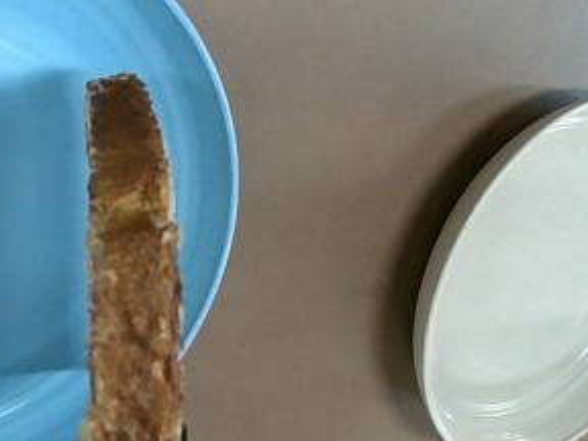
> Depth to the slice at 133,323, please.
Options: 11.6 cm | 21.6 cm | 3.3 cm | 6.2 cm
11.6 cm
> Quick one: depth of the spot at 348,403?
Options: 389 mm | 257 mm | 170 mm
389 mm
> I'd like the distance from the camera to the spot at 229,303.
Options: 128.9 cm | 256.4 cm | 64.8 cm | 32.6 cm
32.6 cm
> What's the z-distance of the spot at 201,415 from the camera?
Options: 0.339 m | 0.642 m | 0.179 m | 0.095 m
0.339 m
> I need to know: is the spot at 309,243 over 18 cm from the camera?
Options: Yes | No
Yes
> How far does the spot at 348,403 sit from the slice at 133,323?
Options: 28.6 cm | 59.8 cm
28.6 cm
